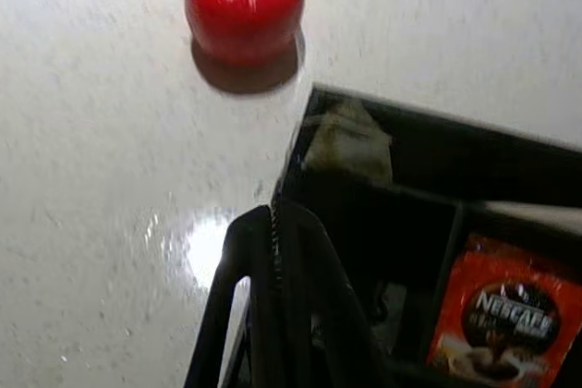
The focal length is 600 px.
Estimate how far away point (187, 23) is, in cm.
39.9
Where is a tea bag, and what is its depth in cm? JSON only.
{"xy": [347, 146], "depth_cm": 27.5}
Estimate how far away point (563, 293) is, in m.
0.29
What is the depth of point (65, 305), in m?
0.33
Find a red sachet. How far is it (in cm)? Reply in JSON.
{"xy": [508, 318], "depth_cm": 29.4}
